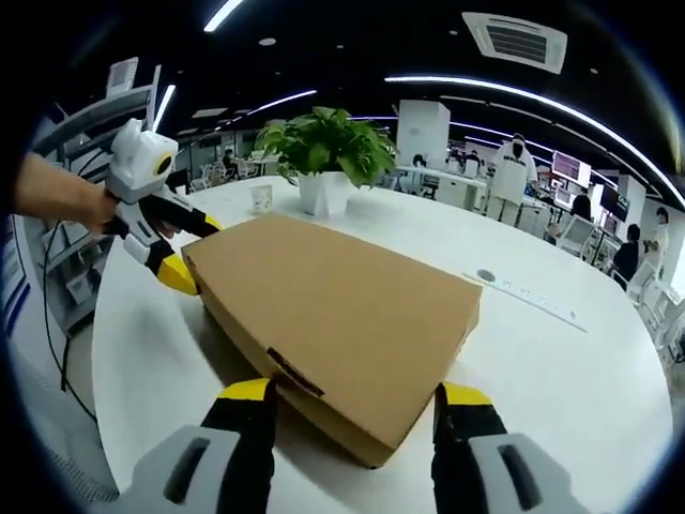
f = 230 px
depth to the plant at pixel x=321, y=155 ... 43.8 centimetres
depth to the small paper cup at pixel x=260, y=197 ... 60.4 centimetres
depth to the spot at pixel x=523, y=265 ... 43.5 centimetres
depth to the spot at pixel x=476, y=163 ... 420.2 centimetres
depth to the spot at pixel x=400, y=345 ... 11.1 centimetres
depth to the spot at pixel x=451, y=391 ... 8.6 centimetres
